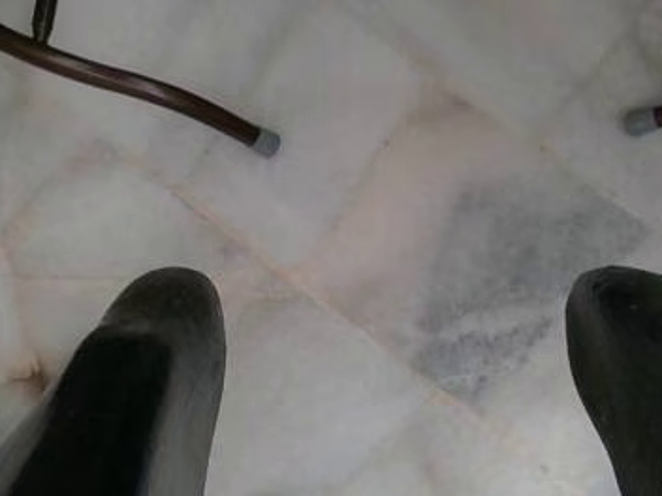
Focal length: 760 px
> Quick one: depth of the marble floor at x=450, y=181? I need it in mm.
755
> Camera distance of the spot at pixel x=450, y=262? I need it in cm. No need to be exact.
73
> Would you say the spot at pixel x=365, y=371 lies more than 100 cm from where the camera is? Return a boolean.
false
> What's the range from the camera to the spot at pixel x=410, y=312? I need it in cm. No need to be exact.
72
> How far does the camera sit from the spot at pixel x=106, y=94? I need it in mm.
771
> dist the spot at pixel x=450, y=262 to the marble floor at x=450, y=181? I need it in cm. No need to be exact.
8
